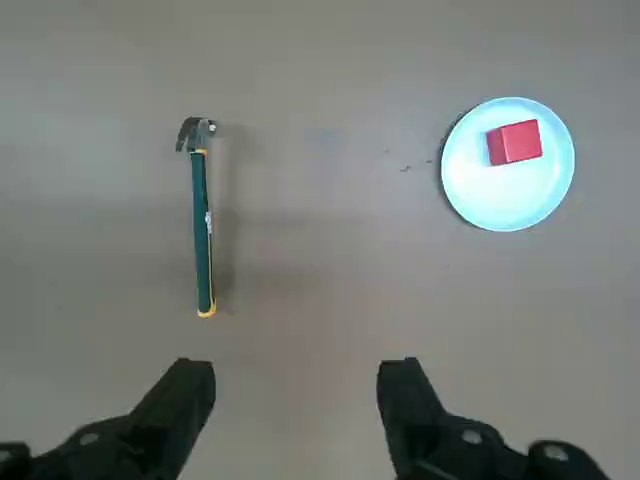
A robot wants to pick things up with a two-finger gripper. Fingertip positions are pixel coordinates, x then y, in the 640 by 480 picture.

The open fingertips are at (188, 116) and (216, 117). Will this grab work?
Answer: No

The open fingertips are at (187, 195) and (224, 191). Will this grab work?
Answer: Yes

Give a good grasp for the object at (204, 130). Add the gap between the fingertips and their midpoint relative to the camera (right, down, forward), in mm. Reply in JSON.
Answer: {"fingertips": [[188, 222], [223, 184]], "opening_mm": 74, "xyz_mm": [-164, -57, 539]}

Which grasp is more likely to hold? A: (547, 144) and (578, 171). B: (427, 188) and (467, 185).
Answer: B

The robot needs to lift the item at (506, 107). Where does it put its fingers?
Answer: [[542, 160], [584, 155]]

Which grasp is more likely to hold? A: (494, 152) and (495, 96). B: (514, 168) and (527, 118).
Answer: B

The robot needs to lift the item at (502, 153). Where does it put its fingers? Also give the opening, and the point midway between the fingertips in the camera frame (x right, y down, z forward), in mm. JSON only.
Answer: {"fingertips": [[512, 115], [513, 170]], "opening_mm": 75, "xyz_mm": [260, -138, 528]}

